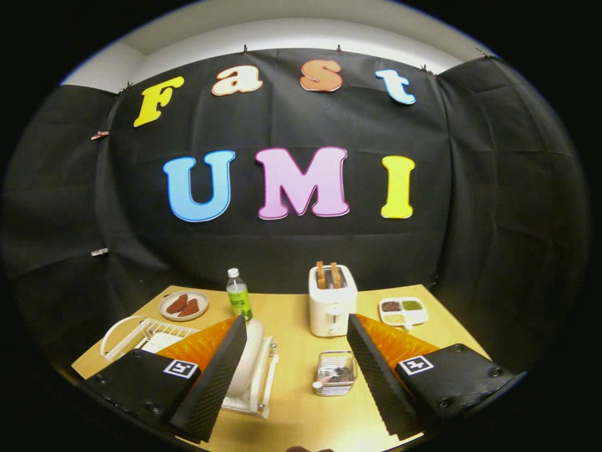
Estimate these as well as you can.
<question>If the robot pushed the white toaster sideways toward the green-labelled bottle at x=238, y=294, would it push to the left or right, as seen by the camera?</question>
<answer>left</answer>
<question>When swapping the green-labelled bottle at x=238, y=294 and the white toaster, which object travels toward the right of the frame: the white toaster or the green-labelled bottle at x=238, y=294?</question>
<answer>the green-labelled bottle</answer>
